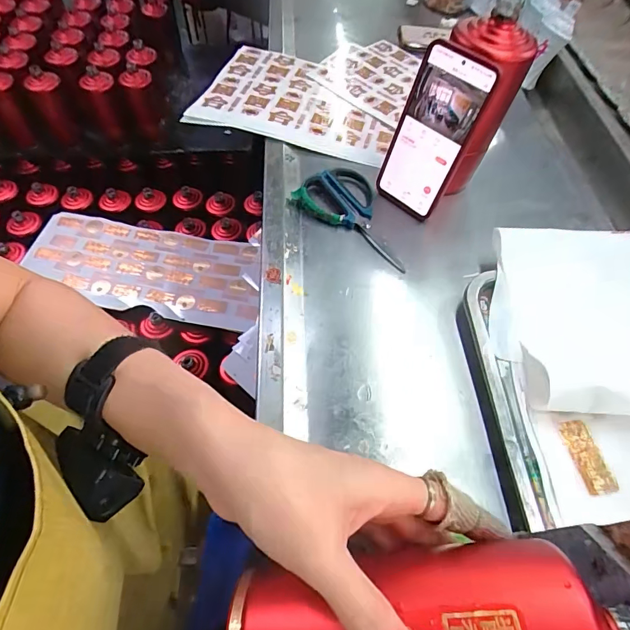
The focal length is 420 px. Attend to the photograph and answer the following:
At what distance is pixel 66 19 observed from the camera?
1.13 metres

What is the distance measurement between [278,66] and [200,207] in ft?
1.72

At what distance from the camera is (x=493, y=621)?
17.9cm

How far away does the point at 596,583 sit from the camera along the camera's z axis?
228 mm

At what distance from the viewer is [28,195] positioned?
107.5 centimetres

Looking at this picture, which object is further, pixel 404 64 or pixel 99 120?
pixel 99 120

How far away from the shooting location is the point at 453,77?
416 mm

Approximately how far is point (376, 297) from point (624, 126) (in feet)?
1.65

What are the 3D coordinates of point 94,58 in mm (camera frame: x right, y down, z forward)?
(-552, -643, 1041)

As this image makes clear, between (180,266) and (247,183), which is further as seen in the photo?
(247,183)

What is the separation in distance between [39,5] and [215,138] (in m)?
0.66

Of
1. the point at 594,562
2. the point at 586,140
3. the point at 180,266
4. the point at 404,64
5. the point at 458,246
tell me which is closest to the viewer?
the point at 594,562

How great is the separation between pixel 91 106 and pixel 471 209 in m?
1.03

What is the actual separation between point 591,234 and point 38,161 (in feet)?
4.27

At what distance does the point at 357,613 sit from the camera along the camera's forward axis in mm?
169

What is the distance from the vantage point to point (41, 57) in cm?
103.8

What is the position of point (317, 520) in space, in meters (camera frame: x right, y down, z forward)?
(0.001, 0.089, 0.180)

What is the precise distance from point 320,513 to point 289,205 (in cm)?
38.1

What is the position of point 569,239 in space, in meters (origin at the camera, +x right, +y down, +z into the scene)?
(0.281, -0.083, 0.460)

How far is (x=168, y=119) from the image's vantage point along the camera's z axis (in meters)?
1.12

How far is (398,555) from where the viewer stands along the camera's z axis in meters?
0.22

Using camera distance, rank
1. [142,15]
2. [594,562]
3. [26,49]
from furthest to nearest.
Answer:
[142,15] → [26,49] → [594,562]

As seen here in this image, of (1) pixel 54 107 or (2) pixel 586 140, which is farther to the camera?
(1) pixel 54 107
